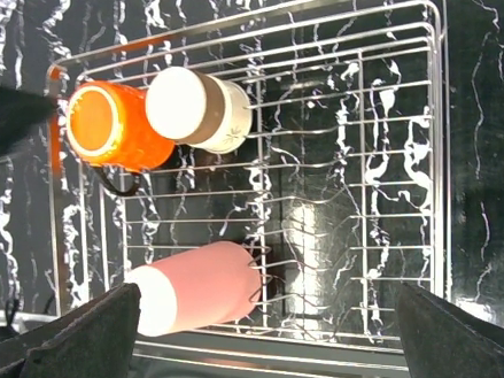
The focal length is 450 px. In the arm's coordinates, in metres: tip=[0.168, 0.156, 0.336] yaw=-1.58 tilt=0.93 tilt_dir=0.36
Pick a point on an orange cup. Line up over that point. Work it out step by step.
Orange cup: at (110, 131)
Spot straight below the gripper: (413, 248)
Error right in the picture: about -0.271 m
Error up in the picture: about 0.118 m
Picture right, in the arm's axes = (cos(yaw), sin(yaw)) = (cos(-1.58), sin(-1.58)) = (-0.009, -1.000)
Picture up, in the arm's axes = (-sin(yaw), cos(yaw)) = (1.000, -0.009)
Move = error right * picture right + error up * picture up = -0.271 * (-0.009, -1.000) + 0.118 * (1.000, -0.009) = (0.120, 0.270) m
Goal = tip + move = (0.168, 0.156) + (0.120, 0.270) = (0.288, 0.426) m
Distance to move = sqrt(0.120^2 + 0.270^2) = 0.295 m
Lined up before the move (within 0.02 m)? 0.295 >= 0.02, so no
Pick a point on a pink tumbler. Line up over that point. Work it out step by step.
Pink tumbler: at (202, 286)
Spot straight below the gripper: (413, 248)
Error right in the picture: about -0.161 m
Error up in the picture: about -0.029 m
Picture right, in the arm's axes = (cos(yaw), sin(yaw)) = (cos(-1.58), sin(-1.58)) = (-0.009, -1.000)
Picture up, in the arm's axes = (-sin(yaw), cos(yaw)) = (1.000, -0.009)
Move = error right * picture right + error up * picture up = -0.161 * (-0.009, -1.000) + (-0.029) * (1.000, -0.009) = (-0.028, 0.161) m
Goal = tip + move = (0.168, 0.156) + (-0.028, 0.161) = (0.140, 0.317) m
Distance to move = sqrt((-0.028)^2 + 0.161^2) = 0.163 m
Lined up before the move (within 0.02 m)? 0.163 >= 0.02, so no
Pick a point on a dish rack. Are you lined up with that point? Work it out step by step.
Dish rack: at (332, 191)
Spot straight below the gripper: (413, 248)
Error right in the picture: about -0.083 m
Error up in the picture: about 0.059 m
Picture right, in the arm's axes = (cos(yaw), sin(yaw)) = (cos(-1.58), sin(-1.58)) = (-0.009, -1.000)
Picture up, in the arm's axes = (-sin(yaw), cos(yaw)) = (1.000, -0.009)
Move = error right * picture right + error up * picture up = -0.083 * (-0.009, -1.000) + 0.059 * (1.000, -0.009) = (0.060, 0.082) m
Goal = tip + move = (0.168, 0.156) + (0.060, 0.082) = (0.228, 0.238) m
Distance to move = sqrt(0.060^2 + 0.082^2) = 0.102 m
Lined up (within 0.02 m)? 0.102 >= 0.02, so no
